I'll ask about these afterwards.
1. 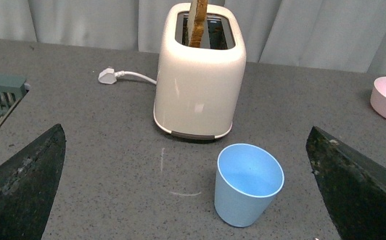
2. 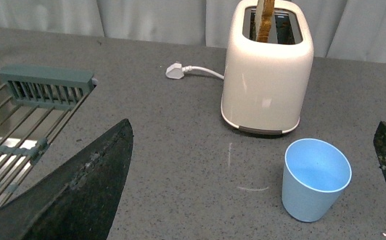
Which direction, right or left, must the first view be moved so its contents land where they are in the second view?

right

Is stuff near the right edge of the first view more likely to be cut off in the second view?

yes

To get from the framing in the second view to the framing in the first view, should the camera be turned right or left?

right

